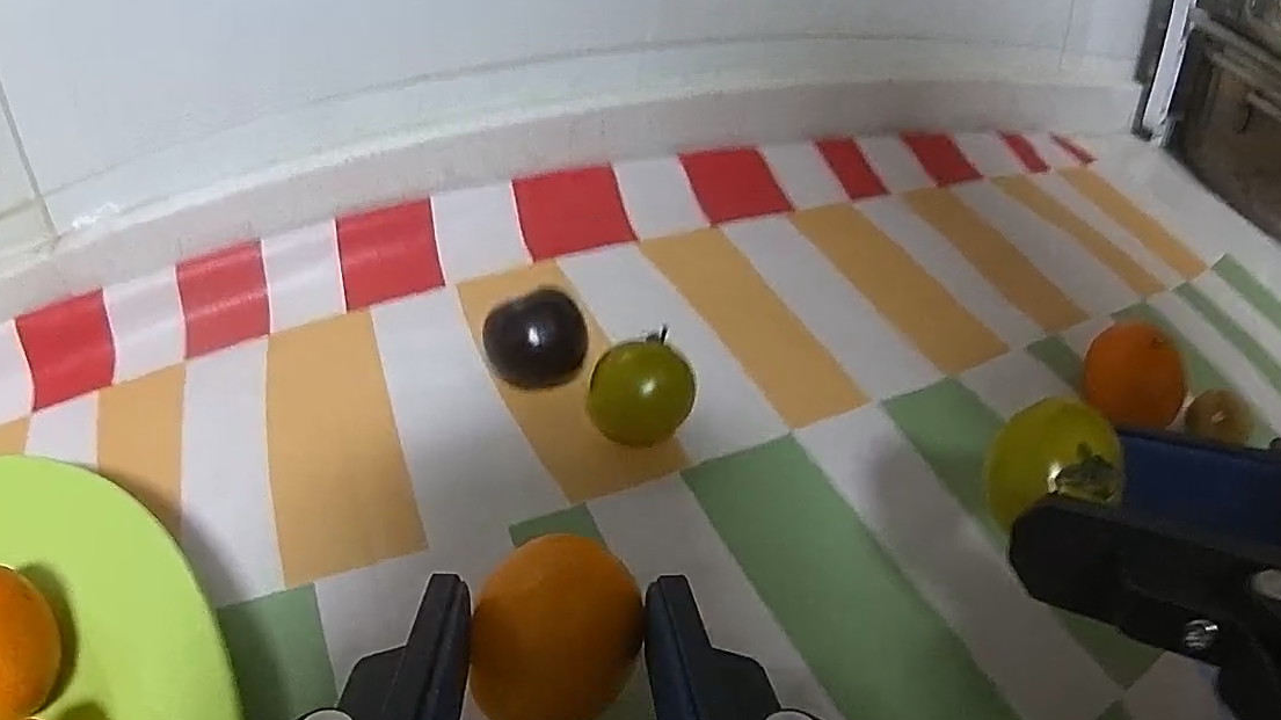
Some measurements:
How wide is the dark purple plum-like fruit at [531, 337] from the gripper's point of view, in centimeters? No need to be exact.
approx. 3 centimeters
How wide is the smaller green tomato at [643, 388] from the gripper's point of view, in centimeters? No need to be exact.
approx. 3 centimeters
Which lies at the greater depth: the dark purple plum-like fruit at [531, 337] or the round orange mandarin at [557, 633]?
the dark purple plum-like fruit
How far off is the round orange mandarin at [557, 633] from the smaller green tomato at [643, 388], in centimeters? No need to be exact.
approx. 9 centimeters
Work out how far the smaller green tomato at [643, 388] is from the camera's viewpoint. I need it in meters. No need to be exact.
approx. 0.19 meters
